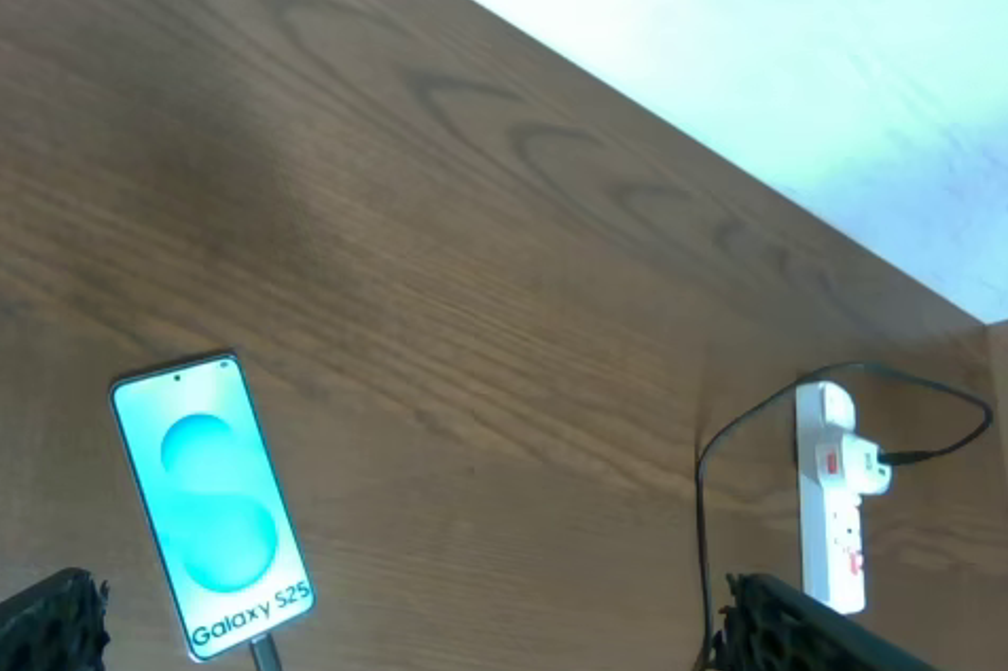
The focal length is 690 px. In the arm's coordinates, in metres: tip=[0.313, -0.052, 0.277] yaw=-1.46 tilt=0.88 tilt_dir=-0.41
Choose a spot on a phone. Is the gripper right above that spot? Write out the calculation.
Phone: pixel (240, 581)
Where the gripper would land: (103, 574)
Offset right in the picture ≈ 0.065 m
Offset up in the picture ≈ -0.003 m
Picture right, in the arm's axes = (cos(yaw), sin(yaw)) = (cos(-1.46), sin(-1.46)) = (0.111, -0.994)
Picture up, in the arm's axes = (-sin(yaw), cos(yaw)) = (0.994, 0.111)
Move = offset right × picture right + offset up × picture up = 0.065 × (0.111, -0.994) + (-0.003) × (0.994, 0.111) = (0.004, -0.065) m
Goal = tip + move = (0.313, -0.052) + (0.004, -0.065) = (0.317, -0.117) m
Length of the move = √(0.004² + (-0.065)²) = 0.065 m
Lined up (within 0.02 m)? 0.065 ≥ 0.02, so no
